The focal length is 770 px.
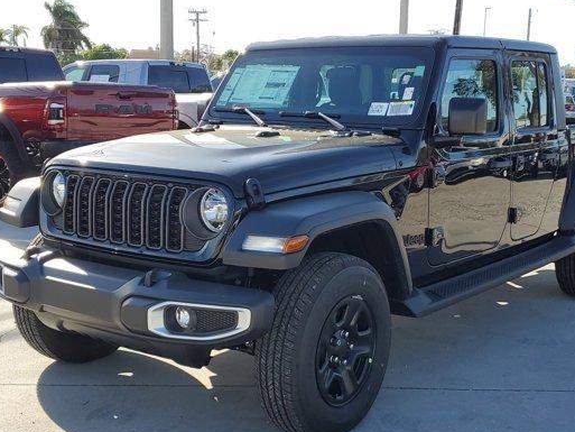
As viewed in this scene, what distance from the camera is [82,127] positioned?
27.9ft

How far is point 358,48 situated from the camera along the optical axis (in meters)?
4.51

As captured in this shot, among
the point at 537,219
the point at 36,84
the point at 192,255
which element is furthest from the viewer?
the point at 36,84

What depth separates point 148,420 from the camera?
3.75 meters

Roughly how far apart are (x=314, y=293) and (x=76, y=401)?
1540mm

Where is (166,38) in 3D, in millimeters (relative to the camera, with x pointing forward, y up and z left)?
(19142, 4414, 3016)

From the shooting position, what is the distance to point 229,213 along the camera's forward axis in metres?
3.15

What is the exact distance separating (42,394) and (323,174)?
191 cm

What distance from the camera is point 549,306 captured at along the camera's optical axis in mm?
5810

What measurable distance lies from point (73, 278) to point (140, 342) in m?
0.40

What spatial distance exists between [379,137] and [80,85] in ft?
17.4

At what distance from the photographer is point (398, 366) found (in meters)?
4.51

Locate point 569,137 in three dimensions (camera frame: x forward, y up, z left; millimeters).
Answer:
(5587, 575, -2069)

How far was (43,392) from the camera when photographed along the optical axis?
4.06 metres

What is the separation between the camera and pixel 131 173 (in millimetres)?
3423

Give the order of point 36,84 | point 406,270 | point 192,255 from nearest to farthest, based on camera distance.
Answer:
point 192,255
point 406,270
point 36,84

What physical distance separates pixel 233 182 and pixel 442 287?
1.64 metres

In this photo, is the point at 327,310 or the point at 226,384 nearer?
the point at 327,310

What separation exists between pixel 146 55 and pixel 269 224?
74.8 metres

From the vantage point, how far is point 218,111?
4896 millimetres

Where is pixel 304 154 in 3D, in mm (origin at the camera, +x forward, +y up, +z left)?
(3576, 288, -79)

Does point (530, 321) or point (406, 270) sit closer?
point (406, 270)

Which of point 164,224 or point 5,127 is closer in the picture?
point 164,224
